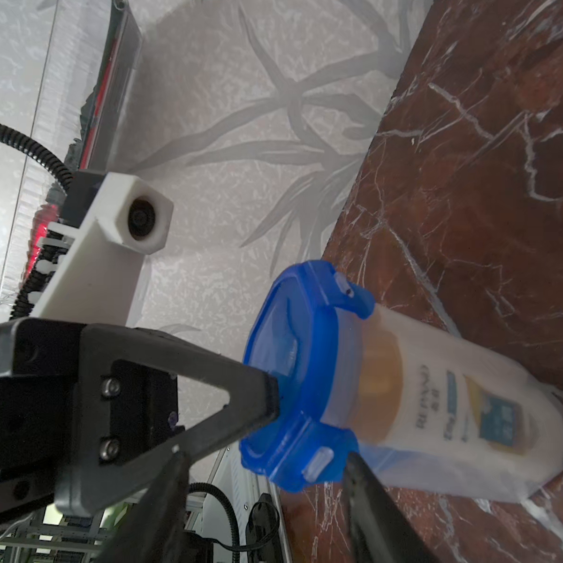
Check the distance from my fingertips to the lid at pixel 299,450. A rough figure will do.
18 mm
